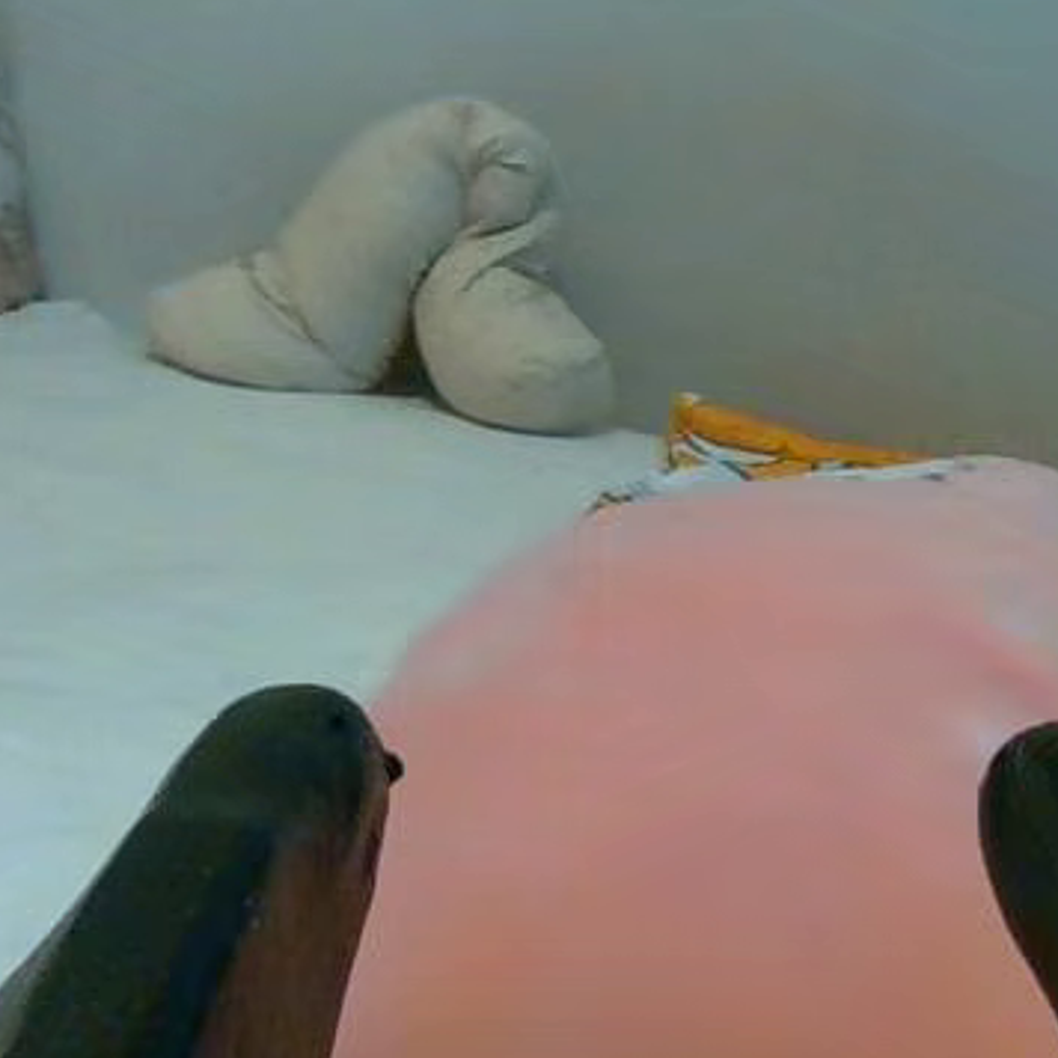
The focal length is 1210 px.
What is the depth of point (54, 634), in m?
0.586
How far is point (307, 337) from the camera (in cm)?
119.0
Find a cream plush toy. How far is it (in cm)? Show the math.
Location: (429, 224)
Edges: (376, 384), (421, 106)
Size in pixels = √((421 − 376)² + (384 − 106)²) = 282 px
Real size ≈ 27.2 cm
Distance from the camera = focal length × real size ÷ size in pixels = 1210 × 27.2 ÷ 282 = 116.7 cm
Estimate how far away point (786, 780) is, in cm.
20.7
